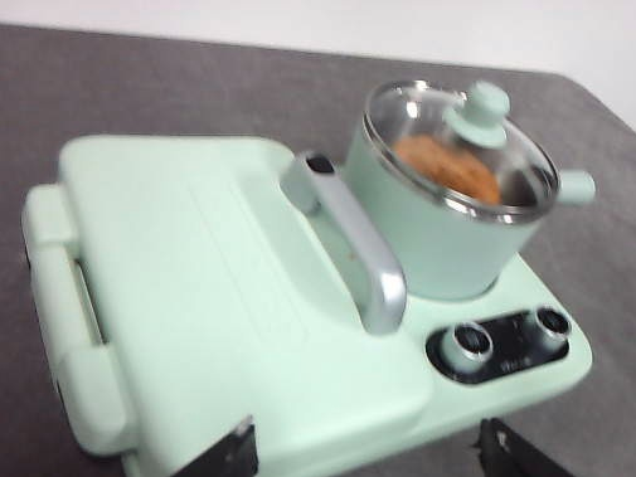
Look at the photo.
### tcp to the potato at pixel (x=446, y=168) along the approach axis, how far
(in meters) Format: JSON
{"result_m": 0.314}

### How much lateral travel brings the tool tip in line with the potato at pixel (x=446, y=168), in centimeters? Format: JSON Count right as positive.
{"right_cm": 5.3}

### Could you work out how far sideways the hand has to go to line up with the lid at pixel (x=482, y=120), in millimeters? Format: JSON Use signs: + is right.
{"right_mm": 76}

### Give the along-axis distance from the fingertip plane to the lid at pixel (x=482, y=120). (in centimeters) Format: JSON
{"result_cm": 31.0}

